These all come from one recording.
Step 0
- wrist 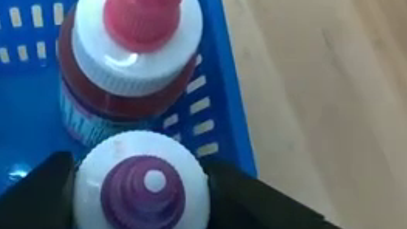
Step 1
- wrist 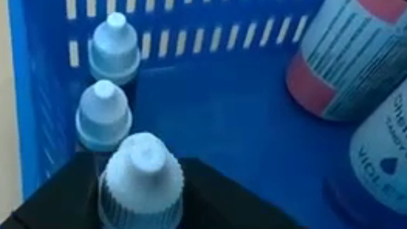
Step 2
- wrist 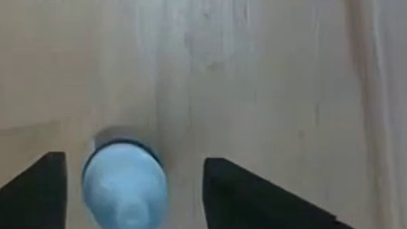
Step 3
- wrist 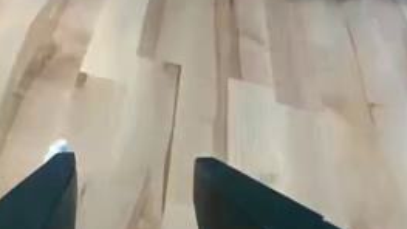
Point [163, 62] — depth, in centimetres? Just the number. 46.7
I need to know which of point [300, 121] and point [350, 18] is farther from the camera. point [350, 18]
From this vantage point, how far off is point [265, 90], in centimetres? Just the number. 48.2
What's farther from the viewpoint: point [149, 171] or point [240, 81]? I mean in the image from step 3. point [240, 81]
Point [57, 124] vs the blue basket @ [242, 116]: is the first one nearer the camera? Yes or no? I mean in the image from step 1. yes
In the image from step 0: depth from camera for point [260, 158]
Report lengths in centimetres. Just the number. 21.1
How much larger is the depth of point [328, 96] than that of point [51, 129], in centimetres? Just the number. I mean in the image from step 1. 4.8
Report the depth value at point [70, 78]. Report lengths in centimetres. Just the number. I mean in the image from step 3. 41.4
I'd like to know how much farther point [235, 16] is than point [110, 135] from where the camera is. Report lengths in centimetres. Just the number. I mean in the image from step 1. 4.7
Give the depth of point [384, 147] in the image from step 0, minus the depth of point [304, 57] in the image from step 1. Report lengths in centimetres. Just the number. 3.4
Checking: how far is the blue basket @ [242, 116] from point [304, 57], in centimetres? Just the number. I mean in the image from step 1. 3.2
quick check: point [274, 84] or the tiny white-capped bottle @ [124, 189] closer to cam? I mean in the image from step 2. tiny white-capped bottle @ [124, 189]
